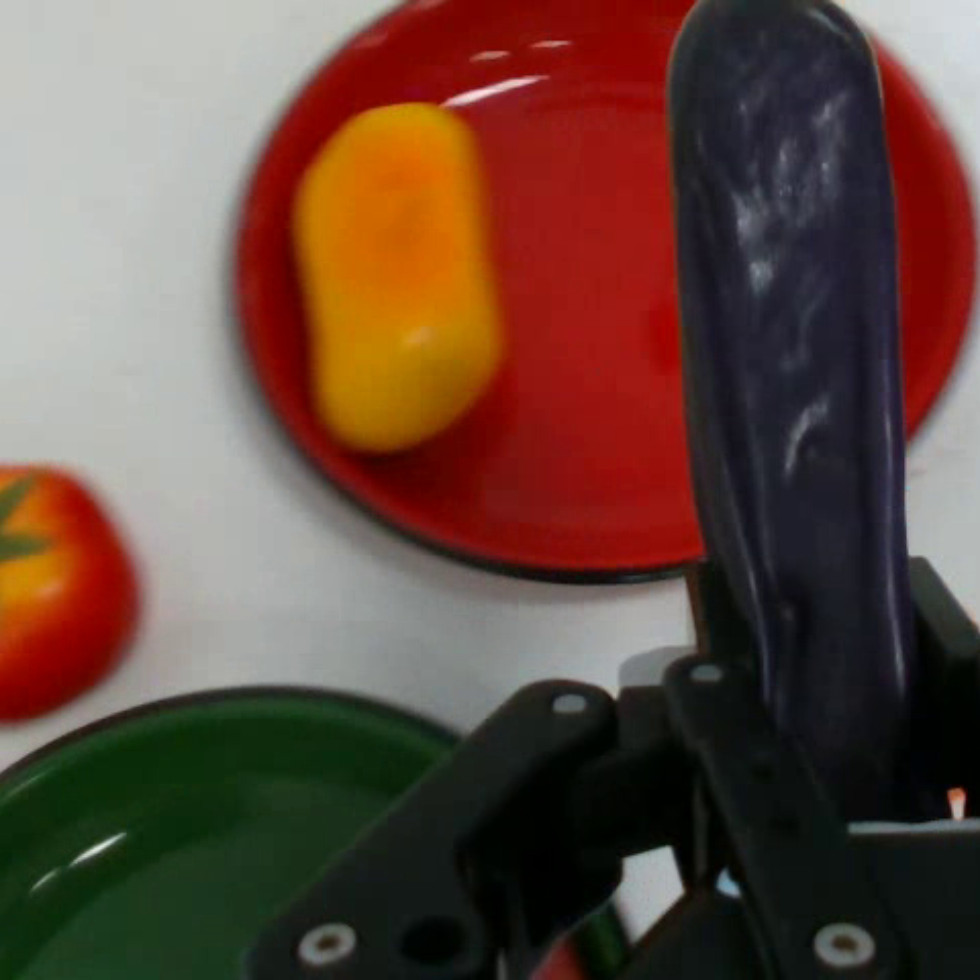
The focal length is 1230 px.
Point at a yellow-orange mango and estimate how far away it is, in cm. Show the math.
Pixel: (393, 276)
Edge pixels: (301, 289), (495, 267)
Size in the image = √((495 − 301)² + (289 − 267)²) = 195 px
Real size ≈ 6.3 cm
Depth = focal length × real size ÷ size in the image = 1230 × 6.3 ÷ 195 = 39.7 cm
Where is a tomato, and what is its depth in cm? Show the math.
Pixel: (33, 593)
Edge pixels: (51, 468), (51, 711)
Size in the image = 711 − 468 = 243 px
Real size ≈ 6.9 cm
Depth = focal length × real size ÷ size in the image = 1230 × 6.9 ÷ 243 = 34.9 cm
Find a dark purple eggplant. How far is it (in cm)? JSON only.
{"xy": [789, 388], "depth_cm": 16.6}
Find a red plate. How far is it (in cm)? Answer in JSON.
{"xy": [578, 480], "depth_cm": 40.4}
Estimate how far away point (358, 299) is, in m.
0.381
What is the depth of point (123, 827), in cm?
34.8
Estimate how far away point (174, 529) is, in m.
0.403
